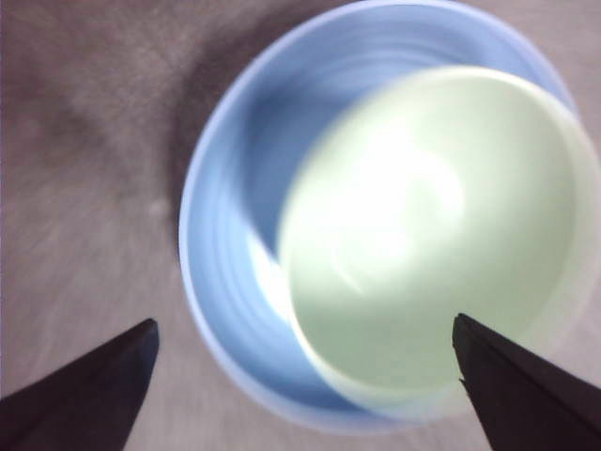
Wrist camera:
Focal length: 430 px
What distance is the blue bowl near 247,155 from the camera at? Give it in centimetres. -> 19.3 cm
